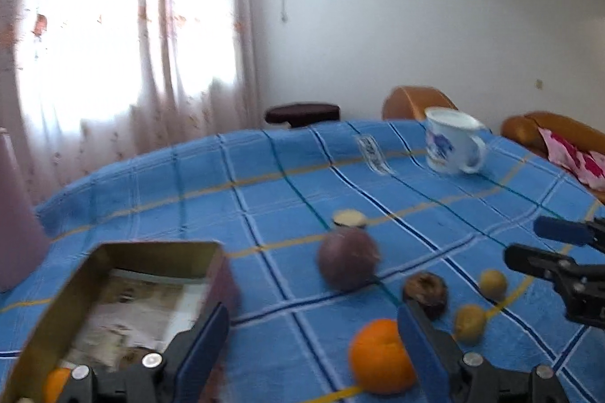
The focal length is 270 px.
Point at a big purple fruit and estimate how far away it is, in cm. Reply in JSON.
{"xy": [348, 258], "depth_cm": 19.5}
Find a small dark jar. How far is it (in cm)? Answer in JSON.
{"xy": [349, 219], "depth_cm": 25.4}
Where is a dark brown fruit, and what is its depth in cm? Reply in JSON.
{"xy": [426, 292], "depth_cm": 18.4}
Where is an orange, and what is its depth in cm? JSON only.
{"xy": [380, 356], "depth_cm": 13.6}
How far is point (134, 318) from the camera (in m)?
0.189
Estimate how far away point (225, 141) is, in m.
0.401
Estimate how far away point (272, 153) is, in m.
0.404
